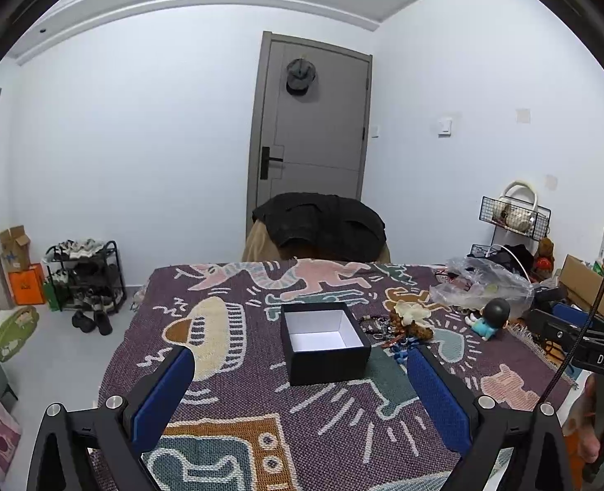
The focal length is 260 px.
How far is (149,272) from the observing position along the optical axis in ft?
5.594

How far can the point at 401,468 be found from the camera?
17.3cm

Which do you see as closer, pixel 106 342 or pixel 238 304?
pixel 238 304

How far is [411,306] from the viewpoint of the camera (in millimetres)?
412

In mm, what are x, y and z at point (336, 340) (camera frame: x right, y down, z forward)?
(57, 153, 387)

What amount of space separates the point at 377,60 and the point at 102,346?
111.01 inches

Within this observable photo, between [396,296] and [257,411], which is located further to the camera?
[396,296]

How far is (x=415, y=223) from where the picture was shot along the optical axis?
4.508 feet

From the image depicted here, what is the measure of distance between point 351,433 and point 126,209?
1.911 meters

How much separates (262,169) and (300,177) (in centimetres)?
28.9

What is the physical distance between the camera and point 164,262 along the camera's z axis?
67.94 inches

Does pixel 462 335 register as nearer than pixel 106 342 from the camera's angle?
Yes

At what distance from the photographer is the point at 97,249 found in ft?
4.479

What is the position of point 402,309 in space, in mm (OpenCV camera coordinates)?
(178, 110, 412)

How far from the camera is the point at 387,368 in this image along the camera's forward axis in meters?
0.332

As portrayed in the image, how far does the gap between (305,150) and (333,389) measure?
1721mm

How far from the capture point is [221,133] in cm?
157.3
